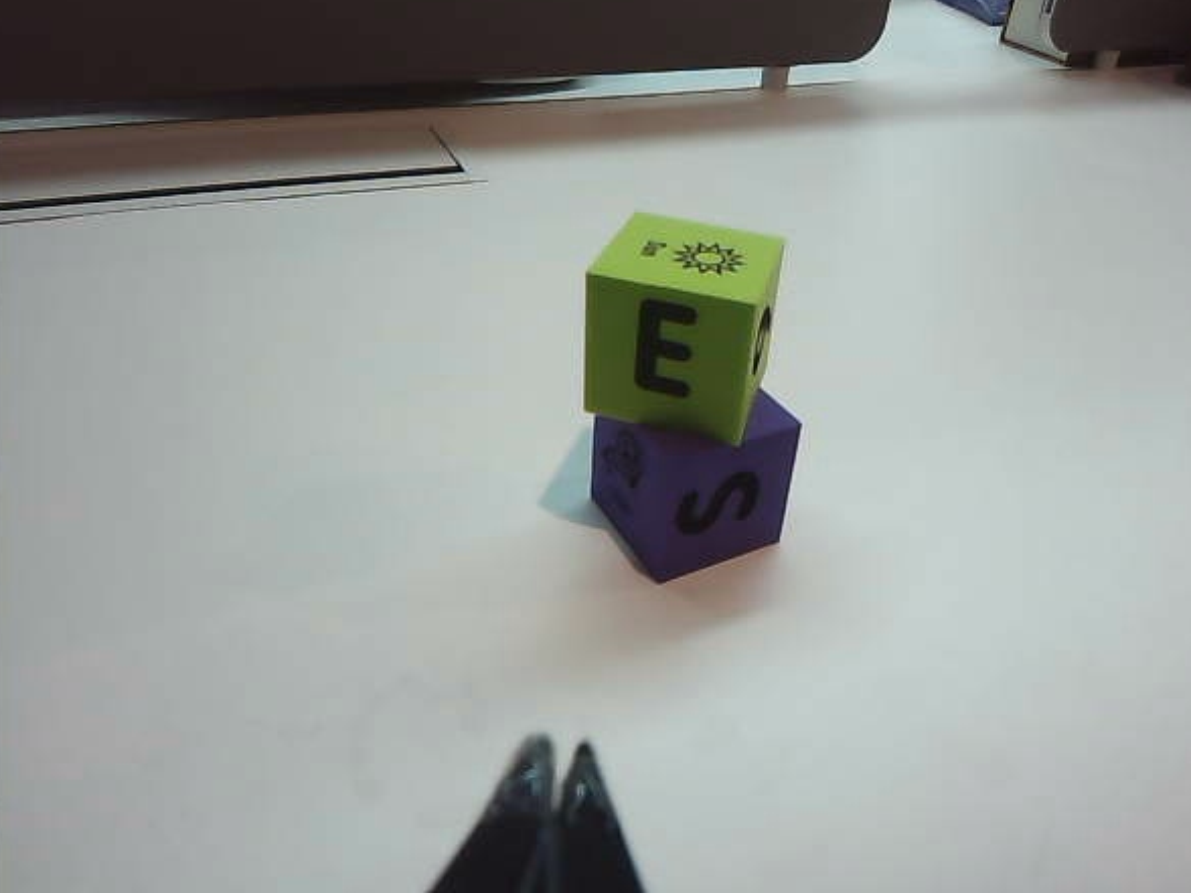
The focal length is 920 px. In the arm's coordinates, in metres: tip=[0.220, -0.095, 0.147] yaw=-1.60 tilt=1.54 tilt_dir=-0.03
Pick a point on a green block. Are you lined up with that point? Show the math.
Green block: pixel (683, 345)
Spot straight below the gripper: below the image
Offset right in the image ~ 0.017 m
Offset up in the image ~ 0.179 m
Image right, in the arm's axes = (cos(yaw), sin(yaw)) = (cos(-1.60), sin(-1.60)) = (-0.029, -1.000)
Image up, in the arm's axes = (-sin(yaw), cos(yaw)) = (1.000, -0.029)
Move = offset right * image right + offset up * image up = 0.017 * (-0.029, -1.000) + 0.179 * (1.000, -0.029) = (0.179, -0.022) m
New position = tip + move = (0.220, -0.095) + (0.179, -0.022) = (0.399, -0.117) m
Distance to move = sqrt(0.179**2 + (-0.022)**2) = 0.180 m
Lined up (within 0.02 m)? 0.180 >= 0.02, so no
